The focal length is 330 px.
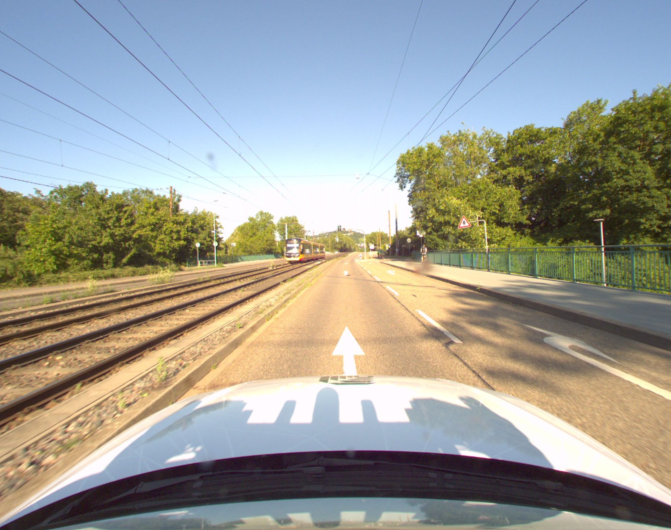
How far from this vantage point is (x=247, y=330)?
6.20 metres

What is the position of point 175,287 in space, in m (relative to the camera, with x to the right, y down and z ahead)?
(-7.46, 1.01, 15.64)

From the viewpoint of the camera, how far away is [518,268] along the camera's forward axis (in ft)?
52.2

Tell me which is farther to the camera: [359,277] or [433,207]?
[433,207]

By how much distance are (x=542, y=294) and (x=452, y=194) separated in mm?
31166

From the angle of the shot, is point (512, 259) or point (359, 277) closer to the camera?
point (512, 259)

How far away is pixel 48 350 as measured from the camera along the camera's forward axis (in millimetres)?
5446

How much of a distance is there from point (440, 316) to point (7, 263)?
2183cm

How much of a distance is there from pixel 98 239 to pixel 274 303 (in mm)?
20854

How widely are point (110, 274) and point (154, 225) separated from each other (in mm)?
22266

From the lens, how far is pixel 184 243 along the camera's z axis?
43.1 m

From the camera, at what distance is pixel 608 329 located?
6.04 m

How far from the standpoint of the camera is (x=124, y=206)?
25.1 metres

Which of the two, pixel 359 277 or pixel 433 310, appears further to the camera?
pixel 359 277

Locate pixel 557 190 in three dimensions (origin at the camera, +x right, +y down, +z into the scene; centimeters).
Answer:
(2711, -893, 3935)

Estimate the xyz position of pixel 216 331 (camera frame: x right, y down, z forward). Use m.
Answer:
(-2.16, 1.19, 6.10)

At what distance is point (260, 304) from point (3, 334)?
5.41 metres

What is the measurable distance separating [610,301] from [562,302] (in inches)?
45.5

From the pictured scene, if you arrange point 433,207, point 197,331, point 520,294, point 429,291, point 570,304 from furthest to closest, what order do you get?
point 433,207, point 429,291, point 520,294, point 570,304, point 197,331

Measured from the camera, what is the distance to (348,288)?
13.9 meters

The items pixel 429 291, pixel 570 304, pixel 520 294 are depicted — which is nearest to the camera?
pixel 570 304

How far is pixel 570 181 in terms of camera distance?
34030mm

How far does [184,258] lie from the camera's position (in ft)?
150
